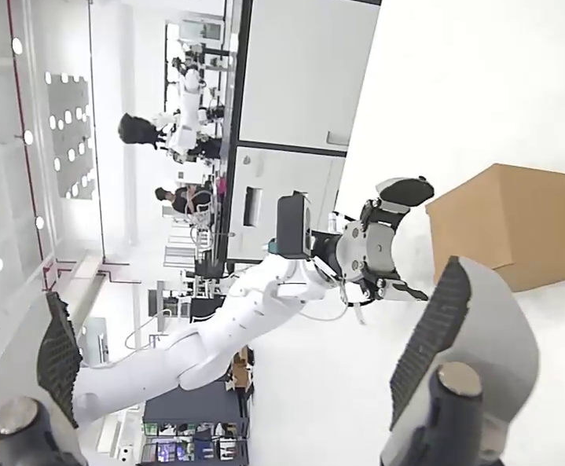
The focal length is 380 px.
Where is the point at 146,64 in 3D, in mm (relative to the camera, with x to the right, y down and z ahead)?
(-2331, -2886, 6490)

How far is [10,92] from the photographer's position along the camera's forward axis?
605.4 centimetres

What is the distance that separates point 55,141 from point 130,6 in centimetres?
257.7

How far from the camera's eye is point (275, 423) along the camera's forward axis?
3395 mm

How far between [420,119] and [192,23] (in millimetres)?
6682

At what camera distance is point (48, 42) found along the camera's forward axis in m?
6.21

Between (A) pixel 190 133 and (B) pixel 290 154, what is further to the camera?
(A) pixel 190 133

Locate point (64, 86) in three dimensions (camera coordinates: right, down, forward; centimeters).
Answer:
(-368.9, -249.6, 631.0)

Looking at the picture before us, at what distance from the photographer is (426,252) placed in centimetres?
51.0

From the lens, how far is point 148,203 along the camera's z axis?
6.79 metres

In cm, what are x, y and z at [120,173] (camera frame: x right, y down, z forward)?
(-293.1, -110.5, 674.4)

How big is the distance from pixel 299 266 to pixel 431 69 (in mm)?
329

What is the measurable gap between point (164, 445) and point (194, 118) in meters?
3.97

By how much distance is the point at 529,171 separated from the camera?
30.5cm

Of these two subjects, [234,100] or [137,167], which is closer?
[234,100]

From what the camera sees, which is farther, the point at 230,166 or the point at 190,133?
the point at 190,133

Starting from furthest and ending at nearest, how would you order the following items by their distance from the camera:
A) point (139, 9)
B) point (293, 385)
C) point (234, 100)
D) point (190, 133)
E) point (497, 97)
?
point (139, 9) > point (293, 385) > point (190, 133) > point (234, 100) > point (497, 97)

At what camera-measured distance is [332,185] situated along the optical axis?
1.11m

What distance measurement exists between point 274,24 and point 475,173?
0.68 m

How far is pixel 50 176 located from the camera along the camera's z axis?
6.49m

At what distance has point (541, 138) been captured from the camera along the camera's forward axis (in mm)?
352

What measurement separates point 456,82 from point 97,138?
23.389 feet

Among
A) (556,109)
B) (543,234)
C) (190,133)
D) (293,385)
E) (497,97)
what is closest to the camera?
(543,234)
